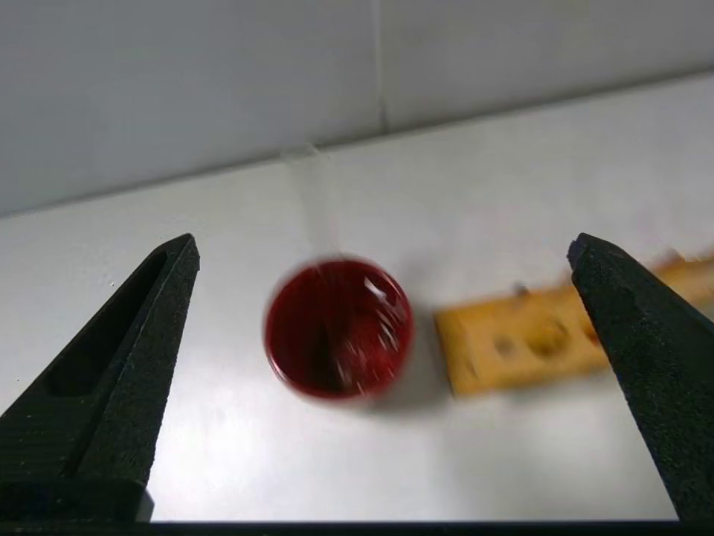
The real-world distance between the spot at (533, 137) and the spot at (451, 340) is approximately 19 centimetres.
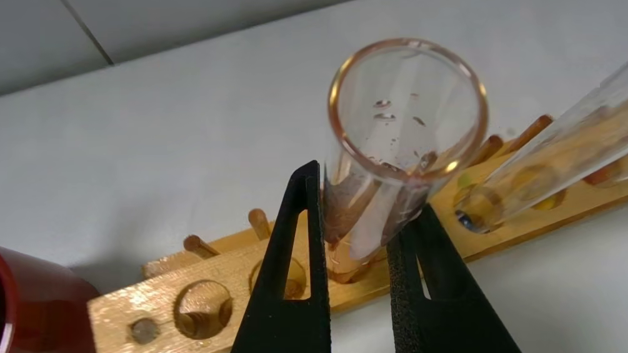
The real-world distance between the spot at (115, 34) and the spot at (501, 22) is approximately 29 centimetres.
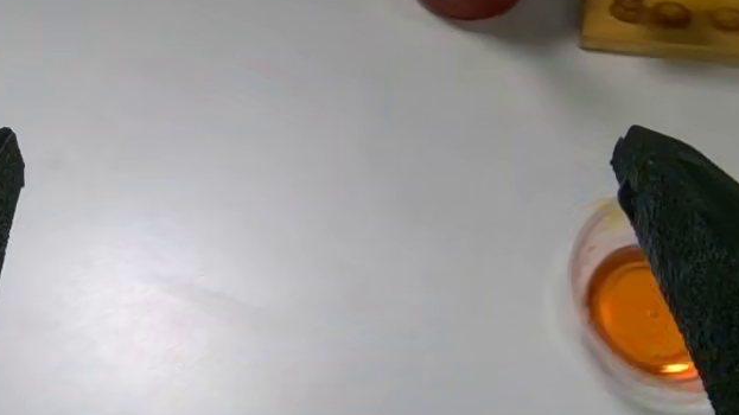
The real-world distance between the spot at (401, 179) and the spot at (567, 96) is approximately 10 centimetres.
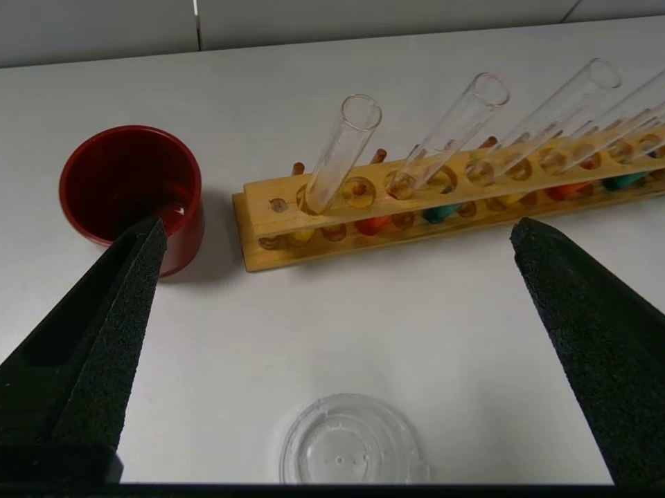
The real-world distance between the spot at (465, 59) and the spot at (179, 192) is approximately 32 centimetres.
